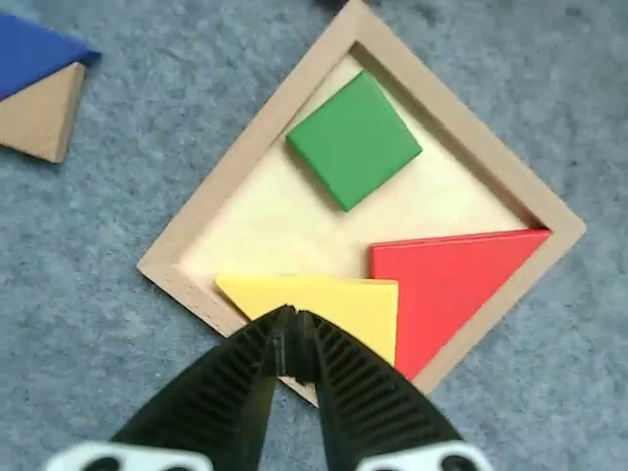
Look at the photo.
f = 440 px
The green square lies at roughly 15.5 cm from the camera.
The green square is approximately 3.5 cm in width.
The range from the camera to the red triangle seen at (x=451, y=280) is 16.8 cm.
